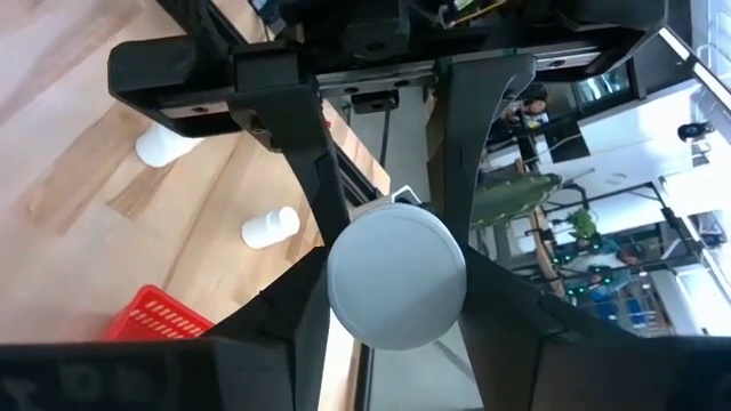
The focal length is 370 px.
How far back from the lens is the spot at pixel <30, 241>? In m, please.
0.301 m.

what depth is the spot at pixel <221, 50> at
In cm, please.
12.5 cm.

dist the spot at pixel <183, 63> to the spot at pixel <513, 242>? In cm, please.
351.0 cm.

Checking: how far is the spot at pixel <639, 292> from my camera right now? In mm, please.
3568 mm.

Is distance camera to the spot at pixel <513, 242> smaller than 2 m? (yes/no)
No.

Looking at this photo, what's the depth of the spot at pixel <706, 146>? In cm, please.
348.7 cm.

